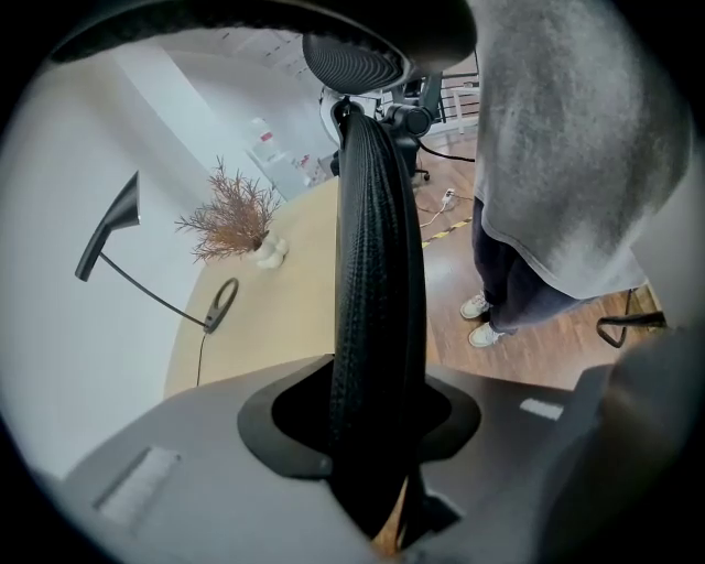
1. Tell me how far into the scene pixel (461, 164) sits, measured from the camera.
143.8 cm
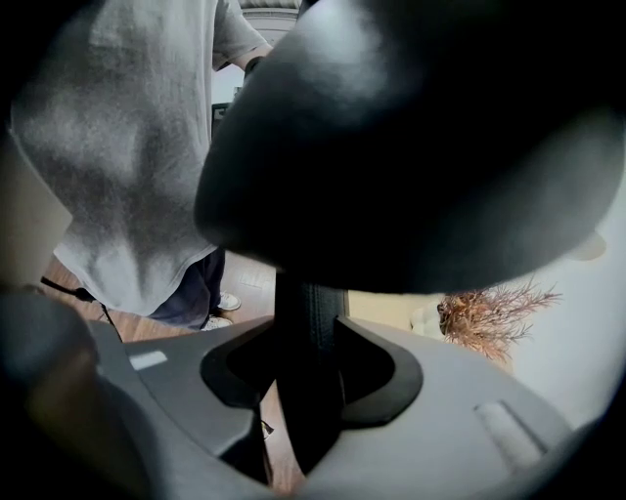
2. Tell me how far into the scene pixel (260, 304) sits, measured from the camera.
90.8 cm
